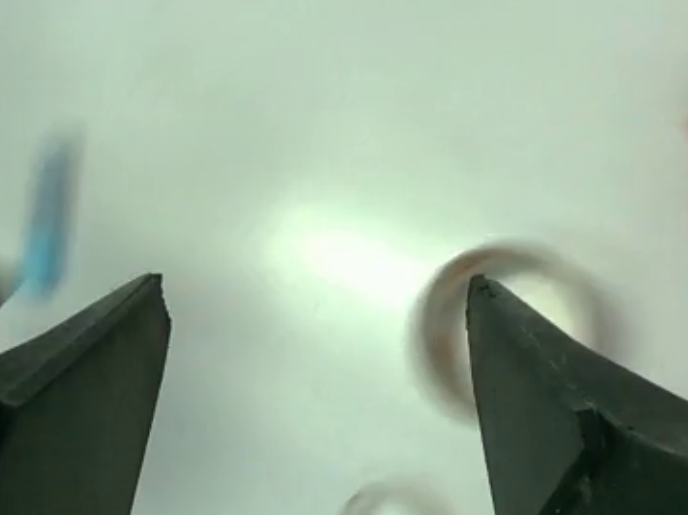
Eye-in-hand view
In this photo, of the roll at (445,322) and the tube at (50,213), the one closer to the camera is the roll.
In this photo, of pixel (556,217) and pixel (188,347), the one closer to the camera is pixel (556,217).
In this photo, of pixel (87,251) and pixel (457,427), the one closer to the camera is pixel (457,427).
